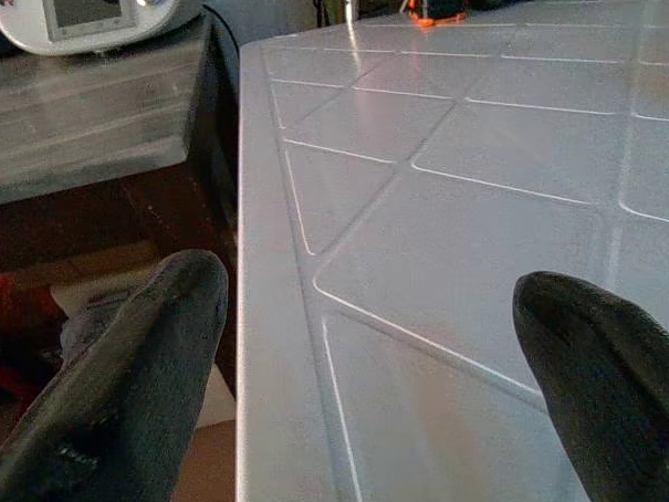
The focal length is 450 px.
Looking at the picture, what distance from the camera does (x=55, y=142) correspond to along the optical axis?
390 mm

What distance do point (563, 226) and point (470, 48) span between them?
30.4 centimetres

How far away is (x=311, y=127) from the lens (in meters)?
0.330

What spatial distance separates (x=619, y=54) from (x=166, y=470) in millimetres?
423

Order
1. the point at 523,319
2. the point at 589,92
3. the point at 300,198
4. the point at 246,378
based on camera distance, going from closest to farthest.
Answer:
the point at 523,319
the point at 246,378
the point at 300,198
the point at 589,92

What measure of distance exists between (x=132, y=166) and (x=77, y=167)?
0.039 m

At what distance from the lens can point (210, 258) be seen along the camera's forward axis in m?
0.097

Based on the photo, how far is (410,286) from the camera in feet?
0.579

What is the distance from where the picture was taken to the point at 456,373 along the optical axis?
14.1 centimetres

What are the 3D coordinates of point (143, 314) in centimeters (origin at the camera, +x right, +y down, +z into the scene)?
(-3.1, 1.0, 7.3)

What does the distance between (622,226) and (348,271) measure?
11.5 cm

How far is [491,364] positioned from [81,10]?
0.724 m

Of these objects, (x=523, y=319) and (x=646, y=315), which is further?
(x=523, y=319)

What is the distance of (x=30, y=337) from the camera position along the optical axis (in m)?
1.019

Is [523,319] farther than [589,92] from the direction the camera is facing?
No

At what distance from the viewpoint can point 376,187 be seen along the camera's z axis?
0.244 metres

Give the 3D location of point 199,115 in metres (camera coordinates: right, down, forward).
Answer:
(-0.126, -0.126, 0.423)

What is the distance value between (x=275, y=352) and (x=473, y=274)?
0.267 ft

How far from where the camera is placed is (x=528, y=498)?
10.8 cm

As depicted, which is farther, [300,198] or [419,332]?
[300,198]

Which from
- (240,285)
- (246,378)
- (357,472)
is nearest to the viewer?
(357,472)

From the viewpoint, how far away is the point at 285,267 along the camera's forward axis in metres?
0.200

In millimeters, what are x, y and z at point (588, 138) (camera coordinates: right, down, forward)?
(143, -63, 249)
